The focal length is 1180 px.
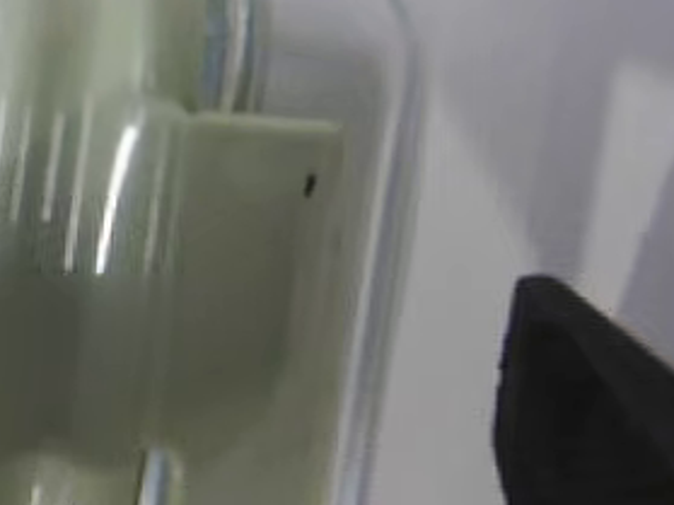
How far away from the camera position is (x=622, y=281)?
142 mm

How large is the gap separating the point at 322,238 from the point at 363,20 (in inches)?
2.16

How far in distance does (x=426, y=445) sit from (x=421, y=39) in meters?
0.05

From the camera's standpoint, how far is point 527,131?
5.92 inches

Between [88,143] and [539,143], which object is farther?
[539,143]

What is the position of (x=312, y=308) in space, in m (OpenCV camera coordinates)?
(-0.003, 0.006, 0.127)

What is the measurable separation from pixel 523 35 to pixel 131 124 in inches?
2.32

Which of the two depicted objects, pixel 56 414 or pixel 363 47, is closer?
pixel 56 414

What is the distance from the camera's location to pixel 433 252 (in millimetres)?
162

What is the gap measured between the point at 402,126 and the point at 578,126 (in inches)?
1.11

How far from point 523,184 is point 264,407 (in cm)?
4.7

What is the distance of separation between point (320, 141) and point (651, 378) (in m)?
0.04

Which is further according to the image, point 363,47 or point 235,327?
point 363,47

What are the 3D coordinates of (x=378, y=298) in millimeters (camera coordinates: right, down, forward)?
(6, 6, 170)

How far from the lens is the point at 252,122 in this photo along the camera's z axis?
0.12 m

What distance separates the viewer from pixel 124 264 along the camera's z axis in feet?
0.38

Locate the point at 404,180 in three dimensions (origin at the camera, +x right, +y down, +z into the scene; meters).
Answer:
(0.009, -0.010, 0.165)

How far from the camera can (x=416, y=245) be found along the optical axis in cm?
16.4

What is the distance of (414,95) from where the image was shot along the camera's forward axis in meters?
0.16

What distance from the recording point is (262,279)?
0.393 ft

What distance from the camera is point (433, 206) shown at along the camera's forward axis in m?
0.16
